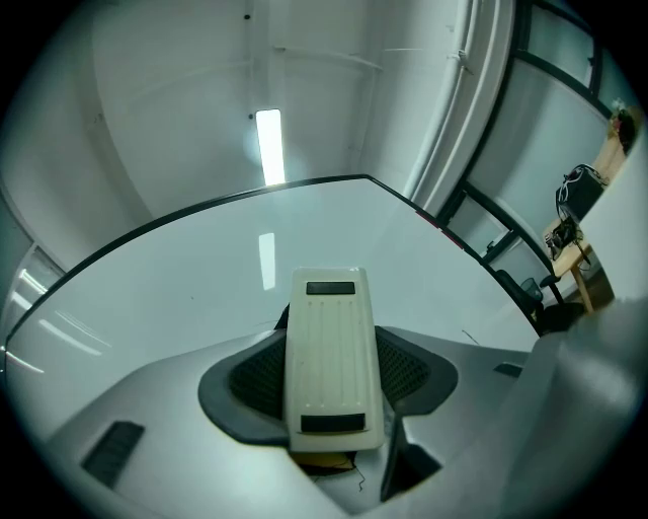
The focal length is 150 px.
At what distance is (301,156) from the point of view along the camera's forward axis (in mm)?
1613

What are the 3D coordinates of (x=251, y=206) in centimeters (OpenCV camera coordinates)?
(-10.6, -7.0, 19.7)

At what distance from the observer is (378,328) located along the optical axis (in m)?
0.08

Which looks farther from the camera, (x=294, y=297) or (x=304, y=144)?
(x=304, y=144)

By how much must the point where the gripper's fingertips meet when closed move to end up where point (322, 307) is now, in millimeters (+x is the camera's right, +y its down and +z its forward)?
(-10, -25, -29)

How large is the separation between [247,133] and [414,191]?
1805mm

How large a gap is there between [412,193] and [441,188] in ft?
1.20

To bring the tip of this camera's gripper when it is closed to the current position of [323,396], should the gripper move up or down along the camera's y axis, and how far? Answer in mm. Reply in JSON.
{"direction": "down", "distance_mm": 18}

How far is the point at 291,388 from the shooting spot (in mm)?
62

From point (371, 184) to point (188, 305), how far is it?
36.2cm

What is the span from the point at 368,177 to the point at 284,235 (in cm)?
29.5

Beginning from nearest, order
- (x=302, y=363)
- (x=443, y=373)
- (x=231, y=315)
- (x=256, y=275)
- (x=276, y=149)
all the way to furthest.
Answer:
(x=443, y=373) < (x=302, y=363) < (x=231, y=315) < (x=256, y=275) < (x=276, y=149)

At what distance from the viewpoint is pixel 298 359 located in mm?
69

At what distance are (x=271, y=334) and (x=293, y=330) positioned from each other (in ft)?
0.04

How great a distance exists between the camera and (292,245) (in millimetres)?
159

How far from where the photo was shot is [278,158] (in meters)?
1.21

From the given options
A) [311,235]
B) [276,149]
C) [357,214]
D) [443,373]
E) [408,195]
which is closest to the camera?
[443,373]

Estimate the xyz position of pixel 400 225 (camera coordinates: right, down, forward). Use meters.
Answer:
(0.114, -0.047, 0.219)

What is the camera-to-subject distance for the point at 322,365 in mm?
69

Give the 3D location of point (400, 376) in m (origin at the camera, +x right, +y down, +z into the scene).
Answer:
(0.033, 0.055, 0.055)

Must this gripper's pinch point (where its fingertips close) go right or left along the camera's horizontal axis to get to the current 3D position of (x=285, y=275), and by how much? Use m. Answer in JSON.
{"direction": "left", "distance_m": 0.045}

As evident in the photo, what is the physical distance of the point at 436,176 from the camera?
1.31m

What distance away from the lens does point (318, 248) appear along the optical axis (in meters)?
0.16

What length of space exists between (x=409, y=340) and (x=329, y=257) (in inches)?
4.24

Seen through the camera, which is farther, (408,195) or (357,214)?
(408,195)

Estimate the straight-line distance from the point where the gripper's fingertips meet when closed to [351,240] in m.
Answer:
0.10

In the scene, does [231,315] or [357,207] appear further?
[357,207]
